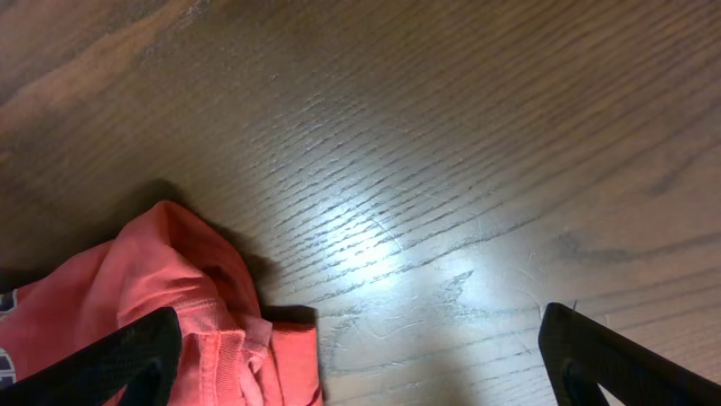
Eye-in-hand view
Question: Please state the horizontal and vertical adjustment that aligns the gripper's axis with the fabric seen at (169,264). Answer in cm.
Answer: left by 9cm, down by 3cm

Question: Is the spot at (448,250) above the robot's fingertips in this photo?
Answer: yes

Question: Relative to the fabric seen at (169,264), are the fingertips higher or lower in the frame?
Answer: lower

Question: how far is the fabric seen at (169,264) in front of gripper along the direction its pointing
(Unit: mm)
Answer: 77mm

